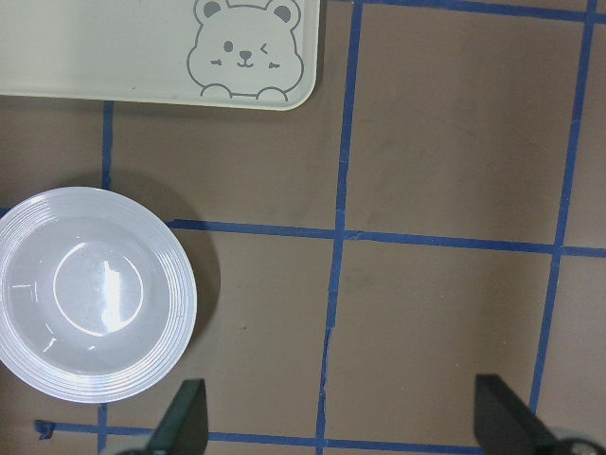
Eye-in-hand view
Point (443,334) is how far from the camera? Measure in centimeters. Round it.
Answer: 49 cm.
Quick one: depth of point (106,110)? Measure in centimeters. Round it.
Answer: 45 cm.
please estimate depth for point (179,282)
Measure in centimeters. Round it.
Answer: 45 cm.
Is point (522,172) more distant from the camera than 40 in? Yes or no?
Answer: No.
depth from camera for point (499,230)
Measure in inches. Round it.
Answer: 19 in.
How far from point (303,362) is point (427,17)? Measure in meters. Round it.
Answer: 0.38 m.
